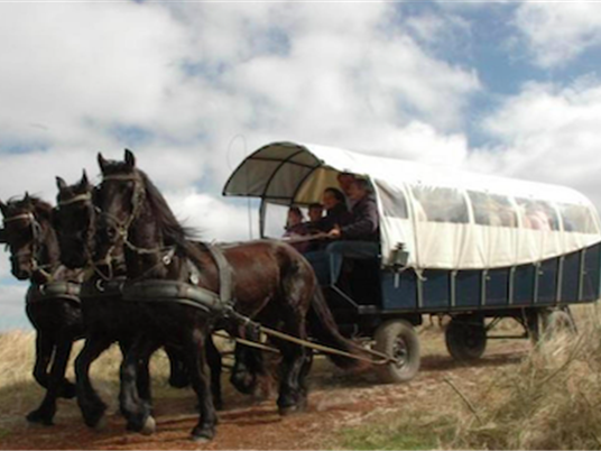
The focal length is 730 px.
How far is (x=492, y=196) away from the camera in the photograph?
33.3 feet

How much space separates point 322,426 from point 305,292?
159cm

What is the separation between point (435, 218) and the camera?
362 inches

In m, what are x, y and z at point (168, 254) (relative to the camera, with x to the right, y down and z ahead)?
(-1.15, 0.25, 6.35)

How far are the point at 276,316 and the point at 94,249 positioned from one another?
2297 mm

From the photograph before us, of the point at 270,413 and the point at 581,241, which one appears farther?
the point at 581,241

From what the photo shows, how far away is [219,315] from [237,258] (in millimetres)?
832

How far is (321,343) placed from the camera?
321 inches

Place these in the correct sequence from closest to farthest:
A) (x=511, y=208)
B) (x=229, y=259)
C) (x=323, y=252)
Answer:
(x=229, y=259) → (x=323, y=252) → (x=511, y=208)

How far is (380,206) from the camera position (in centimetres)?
843

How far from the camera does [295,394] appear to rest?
24.3 feet

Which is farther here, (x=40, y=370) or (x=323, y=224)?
(x=323, y=224)

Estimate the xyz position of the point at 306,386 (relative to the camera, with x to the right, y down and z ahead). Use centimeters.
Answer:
(7, 176, 800)

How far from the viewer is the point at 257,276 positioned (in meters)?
7.29

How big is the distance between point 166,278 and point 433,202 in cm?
418

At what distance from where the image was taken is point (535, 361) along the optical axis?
6.41 metres

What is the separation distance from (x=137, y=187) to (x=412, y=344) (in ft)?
14.2

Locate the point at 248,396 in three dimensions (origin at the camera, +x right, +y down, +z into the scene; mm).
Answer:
(-610, 2000, 8549)

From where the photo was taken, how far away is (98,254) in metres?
6.16

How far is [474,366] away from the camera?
413 inches

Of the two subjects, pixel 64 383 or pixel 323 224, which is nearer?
pixel 64 383

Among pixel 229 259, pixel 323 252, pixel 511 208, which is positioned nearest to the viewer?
pixel 229 259

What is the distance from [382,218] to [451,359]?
424 centimetres
